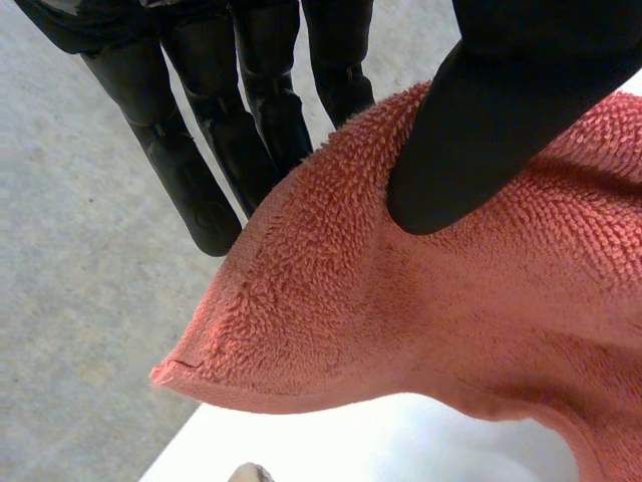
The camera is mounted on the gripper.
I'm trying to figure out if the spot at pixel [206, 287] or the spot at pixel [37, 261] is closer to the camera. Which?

The spot at pixel [37, 261]

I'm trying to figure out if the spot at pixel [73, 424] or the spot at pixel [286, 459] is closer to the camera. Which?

The spot at pixel [286, 459]

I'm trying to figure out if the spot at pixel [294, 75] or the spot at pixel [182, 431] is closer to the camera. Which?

The spot at pixel [182, 431]

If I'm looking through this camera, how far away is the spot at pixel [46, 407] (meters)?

0.522 metres

